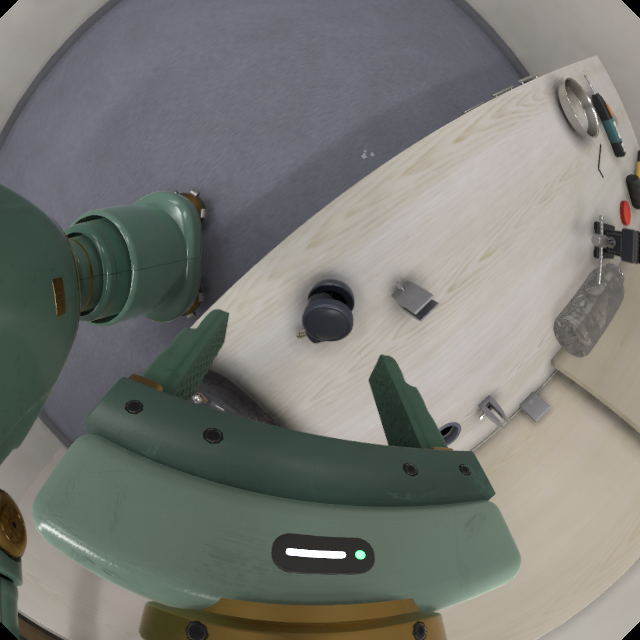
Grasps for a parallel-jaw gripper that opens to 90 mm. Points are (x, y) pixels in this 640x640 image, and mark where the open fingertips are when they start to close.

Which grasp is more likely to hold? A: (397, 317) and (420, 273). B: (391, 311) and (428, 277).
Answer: B

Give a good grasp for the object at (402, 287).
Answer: [[397, 308], [424, 283]]

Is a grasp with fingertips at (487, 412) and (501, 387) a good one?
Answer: No

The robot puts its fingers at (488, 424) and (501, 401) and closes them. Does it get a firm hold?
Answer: Yes

